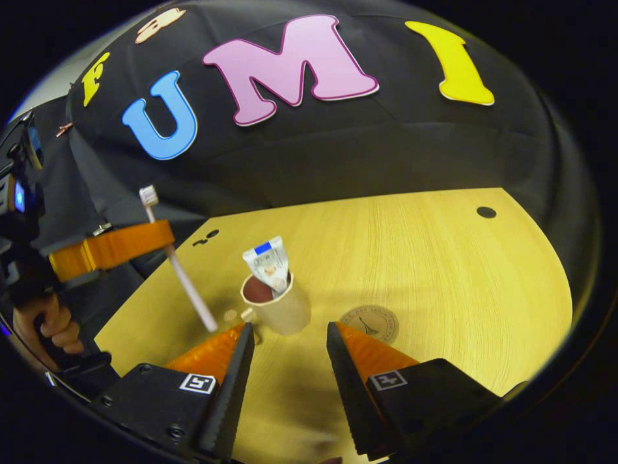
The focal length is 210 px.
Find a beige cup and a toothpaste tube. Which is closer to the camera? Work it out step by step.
Beige cup: pixel (282, 313), depth: about 26.4 cm
Toothpaste tube: pixel (266, 257), depth: about 23.9 cm
Comparison: 23.9 < 26.4
Closer: toothpaste tube
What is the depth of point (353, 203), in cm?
58.8
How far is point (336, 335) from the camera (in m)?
0.120
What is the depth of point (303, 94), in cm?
38.0
